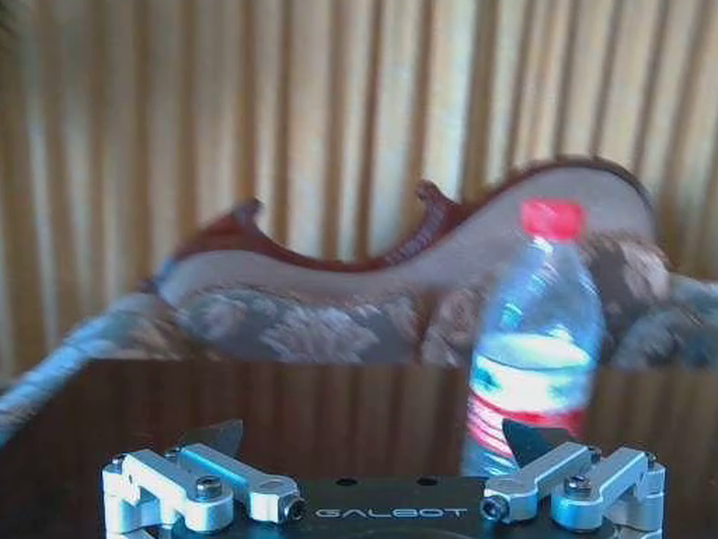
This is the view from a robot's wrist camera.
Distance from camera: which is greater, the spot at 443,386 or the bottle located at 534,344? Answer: The spot at 443,386.
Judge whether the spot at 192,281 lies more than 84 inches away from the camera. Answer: No.
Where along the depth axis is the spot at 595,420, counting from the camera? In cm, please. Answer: Around 51.0 centimetres.
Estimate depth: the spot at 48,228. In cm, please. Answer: Around 217.0 centimetres.
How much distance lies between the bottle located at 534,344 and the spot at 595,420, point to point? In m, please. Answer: Around 0.259 metres.
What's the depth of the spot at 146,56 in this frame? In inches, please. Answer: Around 83.3 inches.
